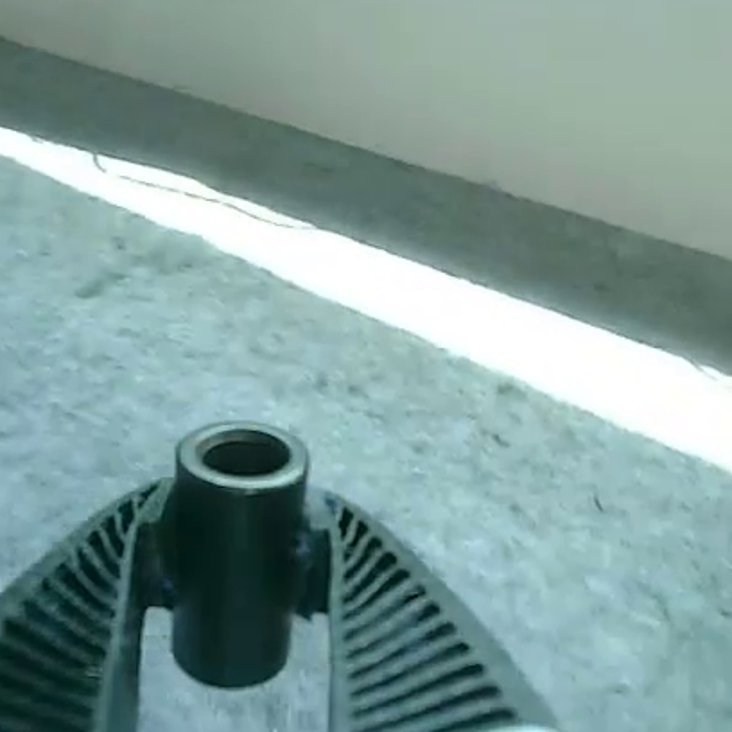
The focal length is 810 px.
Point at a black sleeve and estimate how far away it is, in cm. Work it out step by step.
Position in the image: (237, 528)
Opposite edges: (235, 422), (235, 686)
Span in pixels = 686 - 422 = 264 px
True span ≈ 3.8 cm
Depth = focal length × true span / span in pixels = 810 × 3.8 / 264 = 11.7 cm
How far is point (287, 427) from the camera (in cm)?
31.2
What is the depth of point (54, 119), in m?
0.544
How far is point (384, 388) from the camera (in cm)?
33.4
